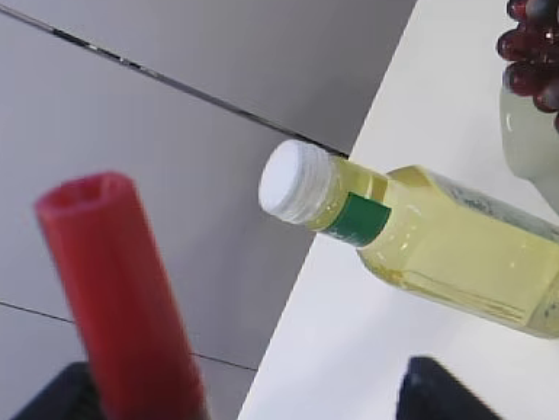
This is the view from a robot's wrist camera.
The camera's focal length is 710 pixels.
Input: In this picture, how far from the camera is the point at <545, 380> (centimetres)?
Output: ~43.1 centimetres
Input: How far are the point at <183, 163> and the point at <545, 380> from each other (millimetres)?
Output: ~698 millimetres
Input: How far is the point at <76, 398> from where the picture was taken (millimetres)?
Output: ~100 millimetres
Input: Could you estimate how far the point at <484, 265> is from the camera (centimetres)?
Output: ~39.5 centimetres
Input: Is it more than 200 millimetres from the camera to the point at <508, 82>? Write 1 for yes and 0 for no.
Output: 1
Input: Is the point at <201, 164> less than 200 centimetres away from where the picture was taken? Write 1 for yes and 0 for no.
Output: 1
